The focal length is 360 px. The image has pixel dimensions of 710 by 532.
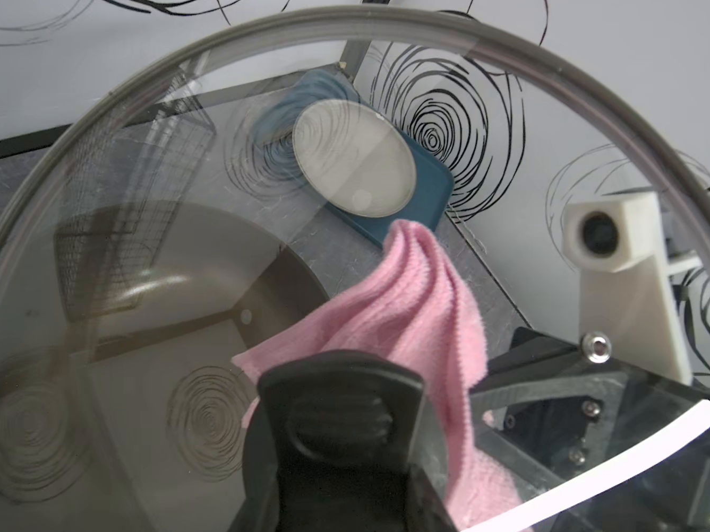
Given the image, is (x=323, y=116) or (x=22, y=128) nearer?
(x=22, y=128)

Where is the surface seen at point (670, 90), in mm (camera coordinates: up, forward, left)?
(183, 414, -352)

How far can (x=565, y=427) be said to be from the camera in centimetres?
16.1

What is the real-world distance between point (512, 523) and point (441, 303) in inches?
3.47

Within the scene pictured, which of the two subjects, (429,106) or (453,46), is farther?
(429,106)

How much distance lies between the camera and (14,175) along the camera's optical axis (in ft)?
1.209

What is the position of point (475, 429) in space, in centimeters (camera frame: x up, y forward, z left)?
(-6.5, 15.1, -5.0)

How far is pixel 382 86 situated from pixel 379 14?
1.913 feet

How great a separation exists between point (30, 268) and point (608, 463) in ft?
0.840

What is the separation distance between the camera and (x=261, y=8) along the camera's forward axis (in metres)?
0.485

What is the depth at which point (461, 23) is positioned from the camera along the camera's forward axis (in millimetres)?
140

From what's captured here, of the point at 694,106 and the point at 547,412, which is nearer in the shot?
the point at 547,412

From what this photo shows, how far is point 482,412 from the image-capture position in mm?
151

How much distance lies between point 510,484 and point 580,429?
0.040 m

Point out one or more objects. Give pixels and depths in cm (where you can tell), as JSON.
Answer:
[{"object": "cloth", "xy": [417, 310], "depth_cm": 14.3}, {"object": "glass", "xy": [169, 173]}, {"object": "blue scale", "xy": [431, 184], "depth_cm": 61.9}]

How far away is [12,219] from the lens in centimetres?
13.3

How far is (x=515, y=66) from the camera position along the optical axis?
5.59 inches

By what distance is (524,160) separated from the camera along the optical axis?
551 millimetres
